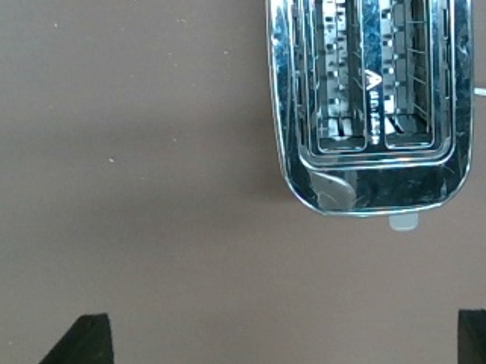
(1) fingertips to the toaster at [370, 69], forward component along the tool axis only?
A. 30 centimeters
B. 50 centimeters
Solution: A
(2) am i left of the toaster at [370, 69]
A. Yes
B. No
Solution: A
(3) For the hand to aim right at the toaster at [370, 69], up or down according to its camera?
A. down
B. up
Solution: B
